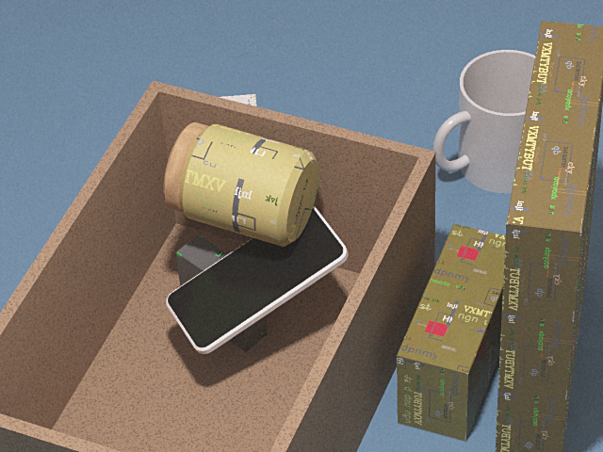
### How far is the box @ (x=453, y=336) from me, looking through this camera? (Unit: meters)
1.60 m

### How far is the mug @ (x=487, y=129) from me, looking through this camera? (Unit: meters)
1.77 m

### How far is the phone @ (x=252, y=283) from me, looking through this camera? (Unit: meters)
1.64 m

